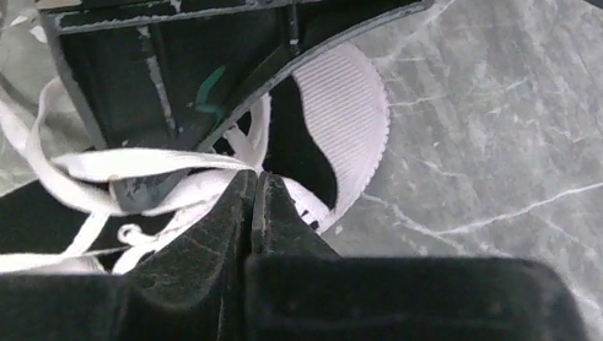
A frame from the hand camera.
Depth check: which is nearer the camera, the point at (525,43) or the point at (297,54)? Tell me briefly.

It looks like the point at (297,54) is nearer.

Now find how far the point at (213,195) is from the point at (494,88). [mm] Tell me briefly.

I'd say 201 mm.

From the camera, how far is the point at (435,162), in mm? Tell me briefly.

309 mm from the camera.

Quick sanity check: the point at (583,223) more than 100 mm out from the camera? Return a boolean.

True

